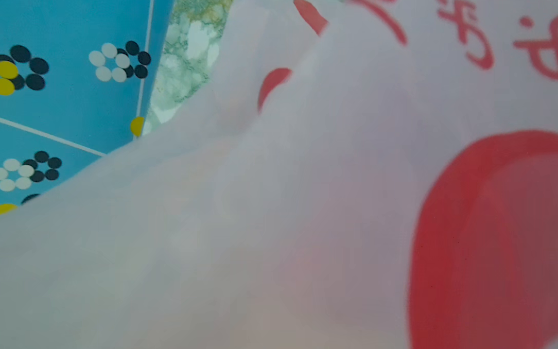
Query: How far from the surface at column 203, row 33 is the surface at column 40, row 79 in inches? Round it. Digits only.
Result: 8
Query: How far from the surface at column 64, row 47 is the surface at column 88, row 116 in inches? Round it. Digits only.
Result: 3
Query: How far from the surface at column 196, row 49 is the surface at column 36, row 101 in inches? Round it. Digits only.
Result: 8
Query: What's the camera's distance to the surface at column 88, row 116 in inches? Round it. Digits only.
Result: 21
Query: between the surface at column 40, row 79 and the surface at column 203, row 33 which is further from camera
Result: surface at column 40, row 79
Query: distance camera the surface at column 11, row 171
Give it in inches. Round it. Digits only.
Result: 19
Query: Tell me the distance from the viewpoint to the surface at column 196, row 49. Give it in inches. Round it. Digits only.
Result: 17
